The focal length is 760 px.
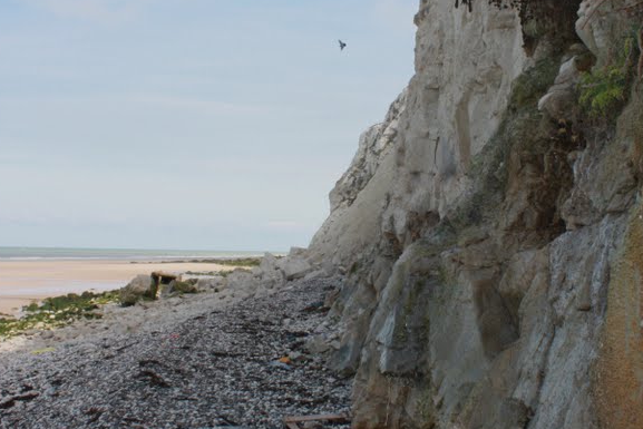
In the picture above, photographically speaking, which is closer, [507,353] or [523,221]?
[507,353]

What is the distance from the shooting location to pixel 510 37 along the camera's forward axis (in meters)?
12.8

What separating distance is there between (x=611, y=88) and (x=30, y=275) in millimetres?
54475

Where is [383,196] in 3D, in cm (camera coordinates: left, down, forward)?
(-231, -65, 2794)

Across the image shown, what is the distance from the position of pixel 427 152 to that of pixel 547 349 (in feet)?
44.4

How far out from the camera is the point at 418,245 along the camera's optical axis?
741cm

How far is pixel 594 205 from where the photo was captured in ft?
16.6

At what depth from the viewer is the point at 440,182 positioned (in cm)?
1585

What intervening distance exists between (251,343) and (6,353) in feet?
20.2

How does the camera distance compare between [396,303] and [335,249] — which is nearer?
[396,303]

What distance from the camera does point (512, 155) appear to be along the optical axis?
6.83 metres

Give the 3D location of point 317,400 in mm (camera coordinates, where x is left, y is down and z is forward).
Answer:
(62, 3008, 12345)

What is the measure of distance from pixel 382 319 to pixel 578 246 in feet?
8.76

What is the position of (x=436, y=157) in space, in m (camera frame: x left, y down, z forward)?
(-2.54, -1.25, 16.69)

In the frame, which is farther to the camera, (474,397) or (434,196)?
(434,196)

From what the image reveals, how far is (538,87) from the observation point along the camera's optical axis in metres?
7.59

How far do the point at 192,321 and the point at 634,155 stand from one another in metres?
14.7

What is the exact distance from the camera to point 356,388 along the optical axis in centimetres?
743

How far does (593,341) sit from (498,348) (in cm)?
164

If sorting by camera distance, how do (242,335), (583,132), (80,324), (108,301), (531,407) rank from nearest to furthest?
(531,407) → (583,132) → (242,335) → (80,324) → (108,301)

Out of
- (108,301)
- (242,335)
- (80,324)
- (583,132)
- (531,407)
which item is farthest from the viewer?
(108,301)

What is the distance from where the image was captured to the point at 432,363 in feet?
20.8

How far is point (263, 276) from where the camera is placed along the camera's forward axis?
28.9 m
